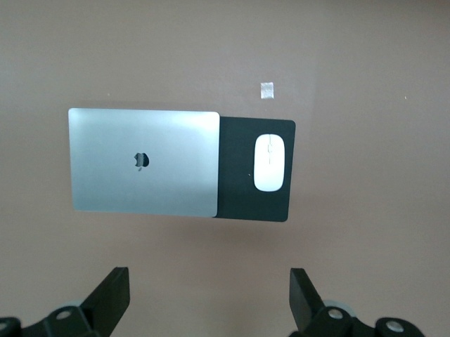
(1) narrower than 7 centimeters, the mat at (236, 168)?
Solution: Nope
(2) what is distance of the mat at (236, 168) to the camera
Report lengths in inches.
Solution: 21.7 inches from the camera.
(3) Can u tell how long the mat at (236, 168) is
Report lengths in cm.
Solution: I'd put the mat at (236, 168) at 20.8 centimeters.
